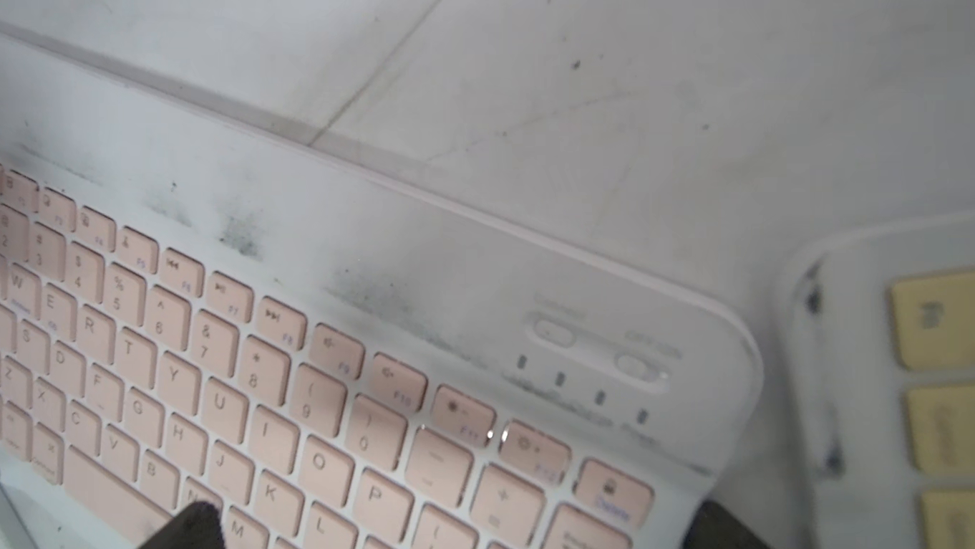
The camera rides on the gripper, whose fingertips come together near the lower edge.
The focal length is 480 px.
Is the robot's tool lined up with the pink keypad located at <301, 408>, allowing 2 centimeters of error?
No.

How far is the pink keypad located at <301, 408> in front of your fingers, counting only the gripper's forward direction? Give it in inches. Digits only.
1.3

